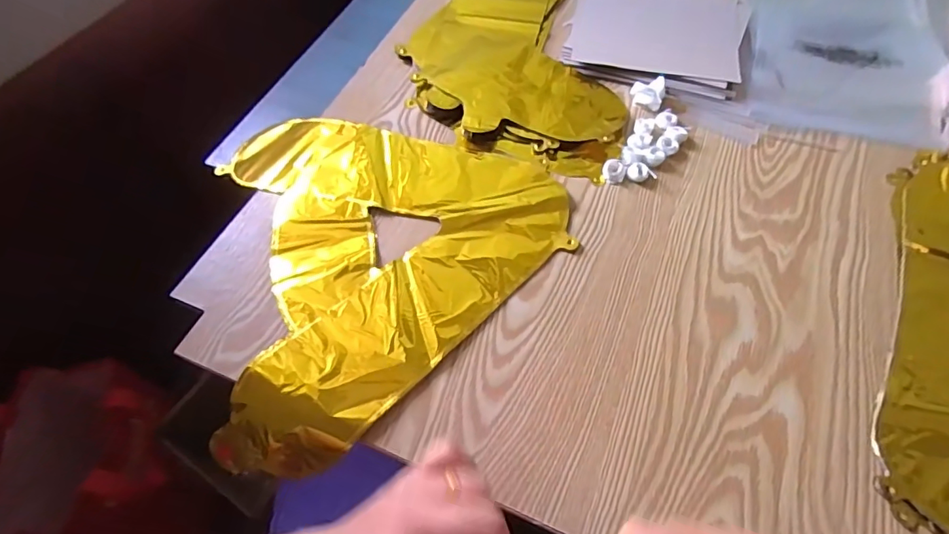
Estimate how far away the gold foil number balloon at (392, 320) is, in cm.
49.0
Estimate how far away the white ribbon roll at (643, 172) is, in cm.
50.5
